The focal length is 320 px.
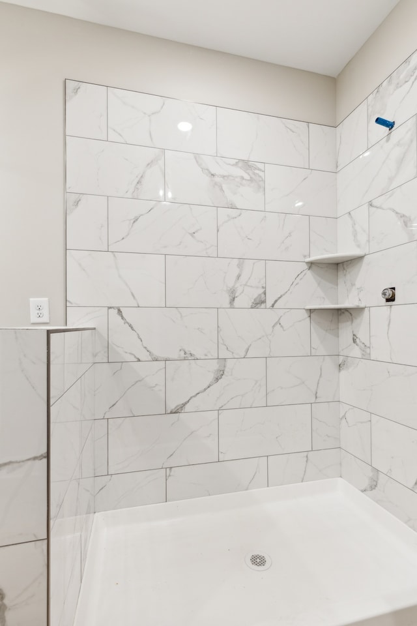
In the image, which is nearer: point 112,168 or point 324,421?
point 112,168

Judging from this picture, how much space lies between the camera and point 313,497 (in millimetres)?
1650

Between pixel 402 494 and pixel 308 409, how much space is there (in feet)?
1.68

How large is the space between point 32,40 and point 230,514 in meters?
2.26

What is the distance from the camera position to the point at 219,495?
1546 mm

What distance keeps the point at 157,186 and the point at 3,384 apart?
1.16m

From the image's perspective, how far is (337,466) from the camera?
1.73 metres

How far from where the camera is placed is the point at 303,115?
1.71m

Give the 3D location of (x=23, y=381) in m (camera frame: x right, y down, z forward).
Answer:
(-0.36, 0.13, 0.62)

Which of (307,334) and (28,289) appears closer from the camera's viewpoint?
(28,289)

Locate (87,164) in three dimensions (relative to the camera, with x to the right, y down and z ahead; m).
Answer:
(-0.53, -0.65, 1.42)

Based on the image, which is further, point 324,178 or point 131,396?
point 324,178

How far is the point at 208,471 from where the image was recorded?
1544 mm

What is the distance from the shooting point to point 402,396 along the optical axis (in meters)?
1.34

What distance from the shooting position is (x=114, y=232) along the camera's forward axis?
1.45 metres

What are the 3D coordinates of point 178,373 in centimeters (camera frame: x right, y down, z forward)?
(-14, 29, 152)

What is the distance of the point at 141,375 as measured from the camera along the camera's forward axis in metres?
1.48

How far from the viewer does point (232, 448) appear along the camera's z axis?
158cm

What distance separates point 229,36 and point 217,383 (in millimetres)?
1633

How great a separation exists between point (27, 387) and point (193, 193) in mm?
1193

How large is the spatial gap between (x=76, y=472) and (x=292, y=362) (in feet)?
3.63
